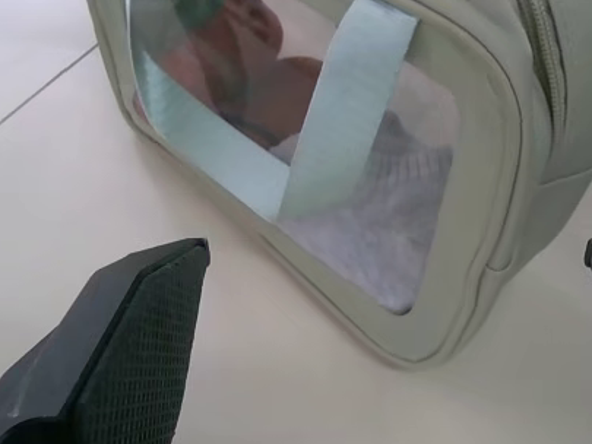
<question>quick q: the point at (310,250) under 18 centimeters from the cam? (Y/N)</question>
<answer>N</answer>
